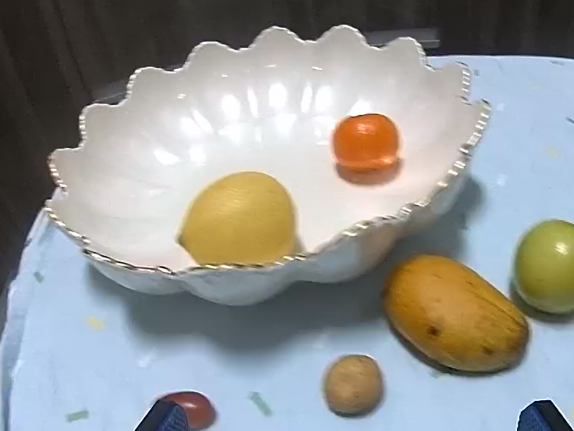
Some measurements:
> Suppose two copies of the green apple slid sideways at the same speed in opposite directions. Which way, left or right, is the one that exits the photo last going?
left
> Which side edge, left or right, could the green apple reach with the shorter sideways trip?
right
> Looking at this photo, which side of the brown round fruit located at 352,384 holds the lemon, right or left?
left
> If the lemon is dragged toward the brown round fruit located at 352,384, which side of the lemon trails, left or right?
left
